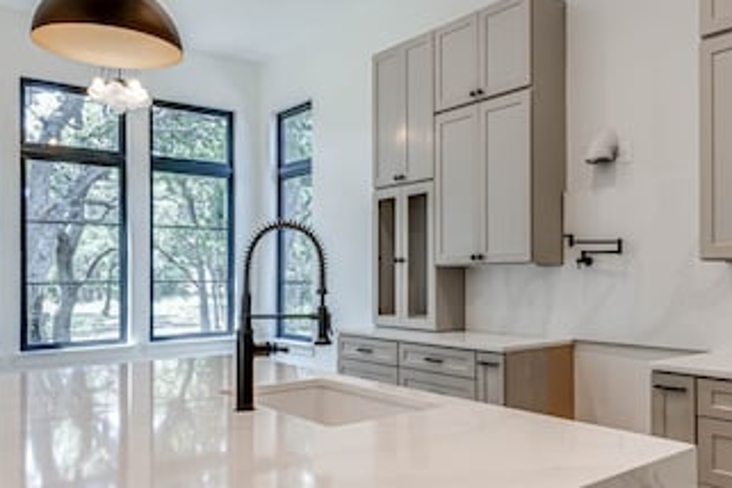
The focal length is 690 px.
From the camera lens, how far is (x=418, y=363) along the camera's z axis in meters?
3.86

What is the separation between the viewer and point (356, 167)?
5486 millimetres

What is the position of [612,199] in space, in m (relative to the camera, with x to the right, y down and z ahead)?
(1.27, -0.23, 3.44)

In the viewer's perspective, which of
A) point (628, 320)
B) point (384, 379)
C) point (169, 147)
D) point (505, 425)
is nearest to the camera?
point (505, 425)

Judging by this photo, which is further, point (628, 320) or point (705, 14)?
point (628, 320)

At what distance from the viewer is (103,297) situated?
6.29 metres

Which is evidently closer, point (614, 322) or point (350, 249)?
point (614, 322)

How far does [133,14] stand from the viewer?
7.84 feet

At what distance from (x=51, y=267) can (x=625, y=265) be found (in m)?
4.65

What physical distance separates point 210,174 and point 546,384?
427 centimetres

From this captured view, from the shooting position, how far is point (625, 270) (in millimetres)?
3347

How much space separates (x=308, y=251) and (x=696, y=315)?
3.67 meters

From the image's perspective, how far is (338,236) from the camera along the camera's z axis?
5642 mm

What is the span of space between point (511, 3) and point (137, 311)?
4.21 meters

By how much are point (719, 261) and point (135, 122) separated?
5064 mm

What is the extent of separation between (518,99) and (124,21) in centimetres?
201

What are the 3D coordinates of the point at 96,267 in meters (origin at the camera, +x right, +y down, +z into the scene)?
(-2.17, 0.22, 6.25)

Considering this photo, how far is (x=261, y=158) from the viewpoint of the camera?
6.89 m

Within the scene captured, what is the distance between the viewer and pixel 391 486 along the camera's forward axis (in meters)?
1.15

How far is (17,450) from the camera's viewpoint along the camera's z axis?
4.98 feet

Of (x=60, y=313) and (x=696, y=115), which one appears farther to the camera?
(x=60, y=313)

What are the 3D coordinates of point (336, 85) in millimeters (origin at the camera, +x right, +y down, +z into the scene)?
(-202, -1272, 5836)

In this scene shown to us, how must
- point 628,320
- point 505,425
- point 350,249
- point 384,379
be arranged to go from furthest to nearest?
point 350,249, point 384,379, point 628,320, point 505,425
